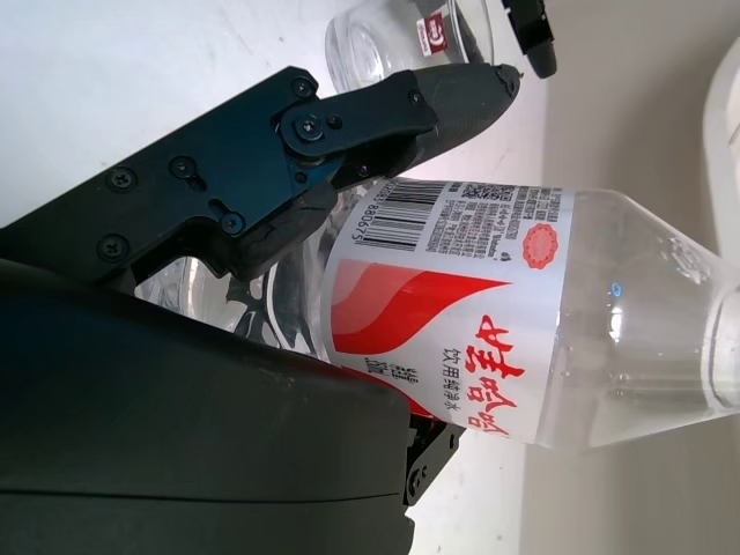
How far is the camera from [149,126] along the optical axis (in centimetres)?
17.0
